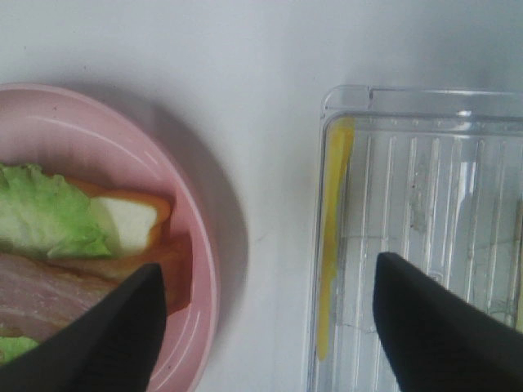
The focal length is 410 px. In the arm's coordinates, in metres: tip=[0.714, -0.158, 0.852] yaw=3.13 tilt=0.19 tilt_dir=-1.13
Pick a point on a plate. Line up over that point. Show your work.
Plate: pixel (57, 128)
Going straight down, the gripper lands at: (273, 197)
Gap right in the image ≈ -0.123 m
Gap up in the image ≈ 0.038 m
Image right, in the arm's axes = (cos(yaw), sin(yaw)) = (cos(3.13), sin(3.13)) = (-1.000, 0.012)
Image up, in the arm's axes = (-sin(yaw), cos(yaw)) = (-0.012, -1.000)
Move = gap right · image right + gap up · image up = -0.123 · (-1.000, 0.012) + 0.038 · (-0.012, -1.000) = (0.123, -0.039) m
Target = tip + move = (0.714, -0.158) + (0.123, -0.039) = (0.837, -0.197) m
Length of the move = √(0.123² + (-0.039)²) = 0.129 m
Already lined up (within 0.02 m)? 0.129 ≥ 0.02, so no
